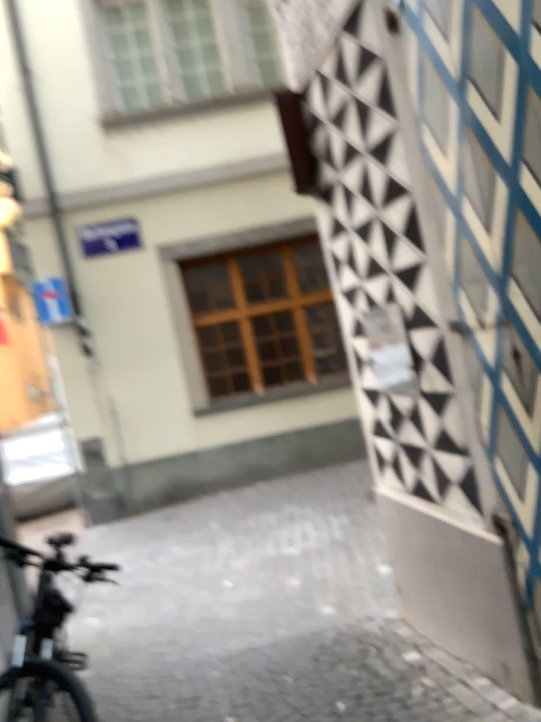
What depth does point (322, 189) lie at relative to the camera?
399cm

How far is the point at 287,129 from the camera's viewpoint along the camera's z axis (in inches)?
167

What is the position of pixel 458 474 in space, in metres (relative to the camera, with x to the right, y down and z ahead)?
(0.77, 0.47, 3.12)

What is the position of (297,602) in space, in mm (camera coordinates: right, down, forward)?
(170, 1512, 4781)

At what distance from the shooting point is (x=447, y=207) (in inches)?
105

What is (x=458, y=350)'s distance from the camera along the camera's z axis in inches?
112

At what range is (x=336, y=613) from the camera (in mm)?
4430

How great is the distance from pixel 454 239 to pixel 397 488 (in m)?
1.54

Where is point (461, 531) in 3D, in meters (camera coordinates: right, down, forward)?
(0.79, 0.71, 3.16)

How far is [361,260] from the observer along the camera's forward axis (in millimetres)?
3680

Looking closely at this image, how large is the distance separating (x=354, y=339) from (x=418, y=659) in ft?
5.21

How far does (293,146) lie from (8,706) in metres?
2.99

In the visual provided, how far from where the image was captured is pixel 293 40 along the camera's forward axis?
3905 millimetres

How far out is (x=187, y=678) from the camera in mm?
4022

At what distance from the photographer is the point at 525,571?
2.69m

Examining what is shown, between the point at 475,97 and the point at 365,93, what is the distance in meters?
0.95
